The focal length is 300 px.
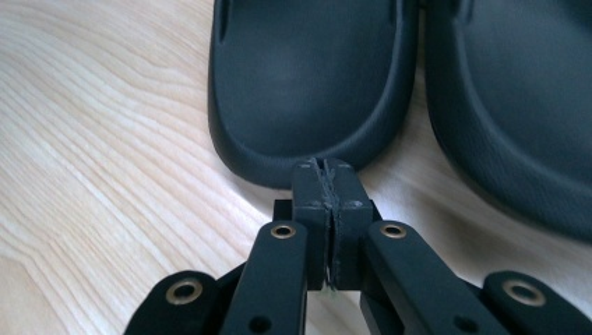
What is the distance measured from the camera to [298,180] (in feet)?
0.292

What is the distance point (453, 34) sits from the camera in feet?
0.322

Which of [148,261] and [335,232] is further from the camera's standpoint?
[148,261]

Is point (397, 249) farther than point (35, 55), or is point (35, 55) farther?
point (35, 55)

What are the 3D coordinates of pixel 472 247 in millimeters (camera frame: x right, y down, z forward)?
(64, 29, 109)

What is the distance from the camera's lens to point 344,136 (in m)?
0.108

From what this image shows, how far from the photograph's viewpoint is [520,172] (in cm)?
7.4

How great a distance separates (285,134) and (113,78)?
137mm

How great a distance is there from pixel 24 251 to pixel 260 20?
0.527ft

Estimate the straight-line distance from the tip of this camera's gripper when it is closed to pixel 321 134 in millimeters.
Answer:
19

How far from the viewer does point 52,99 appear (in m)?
0.188

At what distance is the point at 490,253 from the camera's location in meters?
0.107

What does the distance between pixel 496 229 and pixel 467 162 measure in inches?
1.79

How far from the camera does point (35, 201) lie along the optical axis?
0.153m

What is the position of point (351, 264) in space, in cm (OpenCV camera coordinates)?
(1.5, 2.5, 7.9)

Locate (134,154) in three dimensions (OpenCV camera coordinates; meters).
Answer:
(-0.083, -0.007, 0.156)

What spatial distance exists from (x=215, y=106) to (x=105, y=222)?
0.249 feet

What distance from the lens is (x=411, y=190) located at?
0.123 m

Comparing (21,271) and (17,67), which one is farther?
(17,67)

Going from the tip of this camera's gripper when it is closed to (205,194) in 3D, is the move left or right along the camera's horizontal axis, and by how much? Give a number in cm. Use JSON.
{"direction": "left", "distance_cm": 5.0}

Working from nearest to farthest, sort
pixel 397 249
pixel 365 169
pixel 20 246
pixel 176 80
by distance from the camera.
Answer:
1. pixel 397 249
2. pixel 365 169
3. pixel 20 246
4. pixel 176 80

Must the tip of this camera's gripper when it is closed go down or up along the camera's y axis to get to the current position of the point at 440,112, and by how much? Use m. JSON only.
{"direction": "up", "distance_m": 0.023}

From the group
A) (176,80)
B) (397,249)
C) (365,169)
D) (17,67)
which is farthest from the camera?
(17,67)

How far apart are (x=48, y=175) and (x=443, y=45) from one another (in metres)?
0.195

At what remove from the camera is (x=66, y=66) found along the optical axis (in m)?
0.202

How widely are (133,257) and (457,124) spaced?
13.4 centimetres

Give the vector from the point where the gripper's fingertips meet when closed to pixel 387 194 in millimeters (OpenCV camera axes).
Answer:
(29, 5, 12)
